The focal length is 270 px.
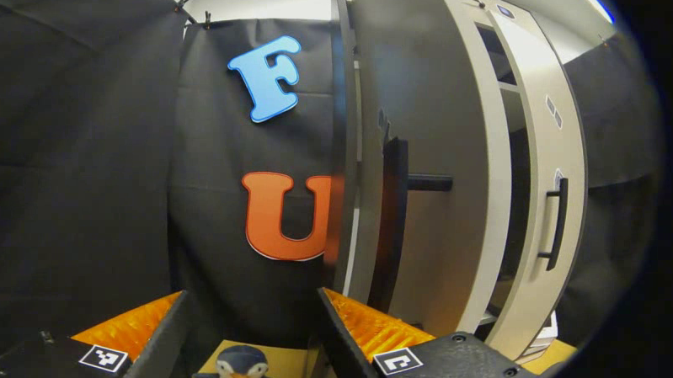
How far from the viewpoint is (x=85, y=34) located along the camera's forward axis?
28.7cm

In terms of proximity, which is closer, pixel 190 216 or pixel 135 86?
pixel 135 86

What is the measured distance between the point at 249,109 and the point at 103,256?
24.25 inches

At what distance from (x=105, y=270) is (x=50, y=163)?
29.8 centimetres

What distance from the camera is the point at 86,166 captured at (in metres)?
0.367

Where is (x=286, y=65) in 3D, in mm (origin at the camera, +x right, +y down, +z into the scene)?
(-140, -454, 776)

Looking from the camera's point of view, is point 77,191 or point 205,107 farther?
point 205,107

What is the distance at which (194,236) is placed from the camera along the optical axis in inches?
25.61

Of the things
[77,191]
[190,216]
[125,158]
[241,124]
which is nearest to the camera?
[77,191]

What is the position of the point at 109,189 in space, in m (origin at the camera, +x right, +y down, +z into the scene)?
(-0.481, 0.009, 0.429)

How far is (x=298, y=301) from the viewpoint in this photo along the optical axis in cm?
73.2

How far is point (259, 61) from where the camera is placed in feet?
2.478

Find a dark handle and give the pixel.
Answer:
(393,223)

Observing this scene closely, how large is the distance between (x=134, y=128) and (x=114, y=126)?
61 mm

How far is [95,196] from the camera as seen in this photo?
1.286 feet

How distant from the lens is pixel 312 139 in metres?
0.788

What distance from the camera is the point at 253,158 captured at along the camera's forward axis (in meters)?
0.731

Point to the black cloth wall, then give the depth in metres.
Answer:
(65, 164), 0.316 metres

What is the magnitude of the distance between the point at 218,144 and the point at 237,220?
0.256 meters
